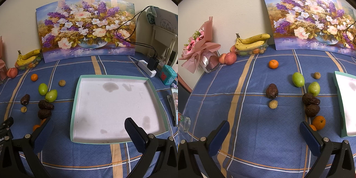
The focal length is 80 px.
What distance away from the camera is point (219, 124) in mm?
229

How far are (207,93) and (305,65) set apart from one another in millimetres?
470

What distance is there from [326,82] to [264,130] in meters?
0.262

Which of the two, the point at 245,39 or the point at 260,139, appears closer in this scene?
the point at 260,139

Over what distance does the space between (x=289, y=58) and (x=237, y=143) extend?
0.381 m

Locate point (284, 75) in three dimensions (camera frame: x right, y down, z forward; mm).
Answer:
(64, -50, 302)

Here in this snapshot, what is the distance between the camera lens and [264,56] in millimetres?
416

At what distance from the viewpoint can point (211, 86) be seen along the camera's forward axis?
365 mm

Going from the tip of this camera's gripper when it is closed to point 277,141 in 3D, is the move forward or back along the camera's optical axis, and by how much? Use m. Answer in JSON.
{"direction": "forward", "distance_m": 0.049}

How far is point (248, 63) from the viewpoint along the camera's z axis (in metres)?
0.400

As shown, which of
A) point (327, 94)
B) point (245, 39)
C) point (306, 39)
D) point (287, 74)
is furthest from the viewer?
point (245, 39)

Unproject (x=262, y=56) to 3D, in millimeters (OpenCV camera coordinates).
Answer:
(-23, -167, 415)

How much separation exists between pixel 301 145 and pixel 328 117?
0.108 m

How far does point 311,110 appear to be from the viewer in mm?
181

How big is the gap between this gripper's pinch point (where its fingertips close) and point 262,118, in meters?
0.099

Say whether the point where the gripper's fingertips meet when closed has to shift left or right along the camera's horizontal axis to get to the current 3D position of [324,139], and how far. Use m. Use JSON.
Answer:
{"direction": "right", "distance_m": 0.064}

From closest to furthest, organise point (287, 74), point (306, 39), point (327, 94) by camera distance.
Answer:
point (327, 94) < point (287, 74) < point (306, 39)

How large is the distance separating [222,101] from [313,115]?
310 millimetres

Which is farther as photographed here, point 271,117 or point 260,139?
point 271,117

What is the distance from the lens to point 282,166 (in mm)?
130

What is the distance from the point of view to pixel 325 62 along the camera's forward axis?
307mm

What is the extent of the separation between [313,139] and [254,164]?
0.567ft

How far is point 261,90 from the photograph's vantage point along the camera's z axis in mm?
282

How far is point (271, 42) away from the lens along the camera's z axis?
1.609 ft

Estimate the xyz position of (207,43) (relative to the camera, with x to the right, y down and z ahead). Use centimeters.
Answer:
(-32.0, -26.0, 32.6)

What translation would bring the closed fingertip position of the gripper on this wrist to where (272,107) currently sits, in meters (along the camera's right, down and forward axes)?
(0.020, 0.003, 0.094)
